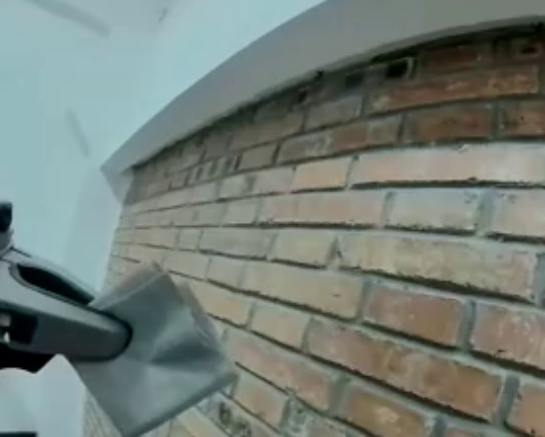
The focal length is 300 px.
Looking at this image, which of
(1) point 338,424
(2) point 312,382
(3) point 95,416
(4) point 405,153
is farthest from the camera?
(3) point 95,416

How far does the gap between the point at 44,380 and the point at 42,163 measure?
0.970 meters

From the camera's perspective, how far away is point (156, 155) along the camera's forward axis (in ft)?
3.827

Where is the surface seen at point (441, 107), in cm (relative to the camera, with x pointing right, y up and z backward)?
(20.9, 15.2, -35.9)

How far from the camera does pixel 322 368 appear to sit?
1.091ft

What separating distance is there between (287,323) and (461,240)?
0.252 meters

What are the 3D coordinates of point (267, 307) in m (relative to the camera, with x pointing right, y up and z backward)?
(-0.009, -0.134, -0.443)

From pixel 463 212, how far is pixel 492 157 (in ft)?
0.239

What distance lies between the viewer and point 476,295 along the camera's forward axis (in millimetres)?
245

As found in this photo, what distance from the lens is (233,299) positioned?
1.669ft

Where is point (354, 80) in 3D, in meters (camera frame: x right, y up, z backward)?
(0.131, 0.236, -0.497)

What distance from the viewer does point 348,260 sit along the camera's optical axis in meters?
0.370

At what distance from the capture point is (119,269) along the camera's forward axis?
1.085 m

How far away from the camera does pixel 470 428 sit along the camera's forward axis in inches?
7.55

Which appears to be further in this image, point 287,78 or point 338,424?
point 287,78

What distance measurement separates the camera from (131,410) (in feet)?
0.551

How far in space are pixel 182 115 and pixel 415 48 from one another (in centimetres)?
54.0

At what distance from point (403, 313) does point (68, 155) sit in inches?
58.91

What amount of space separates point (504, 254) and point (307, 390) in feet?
0.927

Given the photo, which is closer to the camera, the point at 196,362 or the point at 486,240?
the point at 196,362

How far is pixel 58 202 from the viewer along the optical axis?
1.215m

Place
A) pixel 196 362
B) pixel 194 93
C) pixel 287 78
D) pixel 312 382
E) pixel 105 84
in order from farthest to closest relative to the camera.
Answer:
pixel 105 84
pixel 194 93
pixel 287 78
pixel 312 382
pixel 196 362

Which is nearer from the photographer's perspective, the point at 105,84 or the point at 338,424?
the point at 338,424
